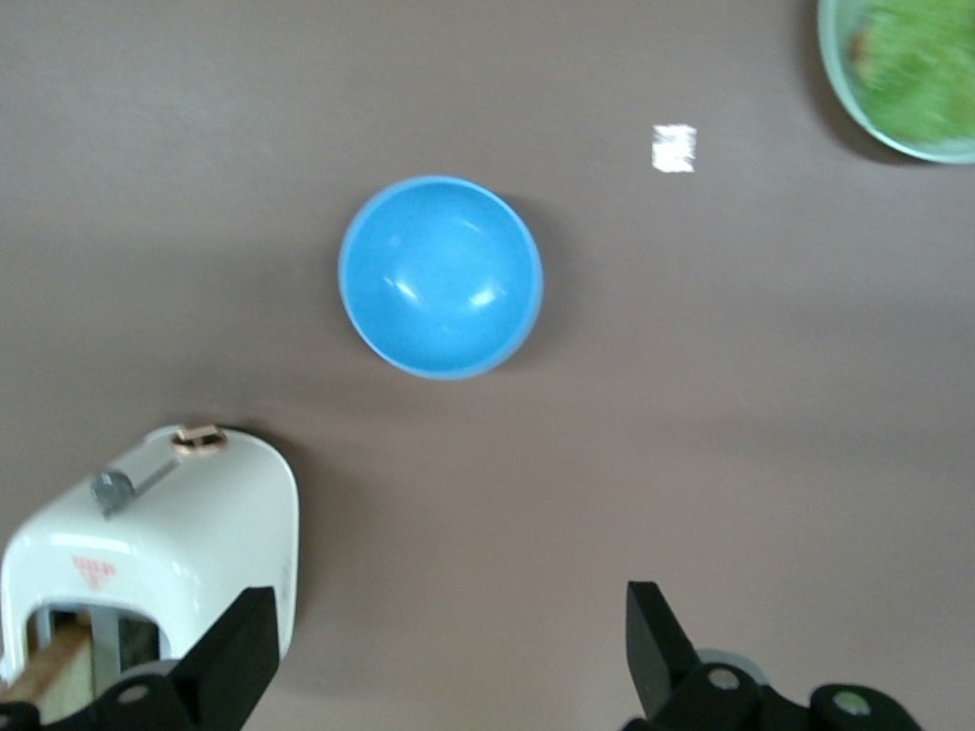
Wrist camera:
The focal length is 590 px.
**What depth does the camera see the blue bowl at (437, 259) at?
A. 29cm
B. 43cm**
B

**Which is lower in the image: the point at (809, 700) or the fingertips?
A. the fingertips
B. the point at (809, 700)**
B

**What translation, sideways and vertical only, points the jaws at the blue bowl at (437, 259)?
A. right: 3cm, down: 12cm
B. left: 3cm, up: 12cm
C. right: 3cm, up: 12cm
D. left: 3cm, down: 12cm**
B

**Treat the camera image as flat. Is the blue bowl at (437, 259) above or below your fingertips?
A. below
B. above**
B

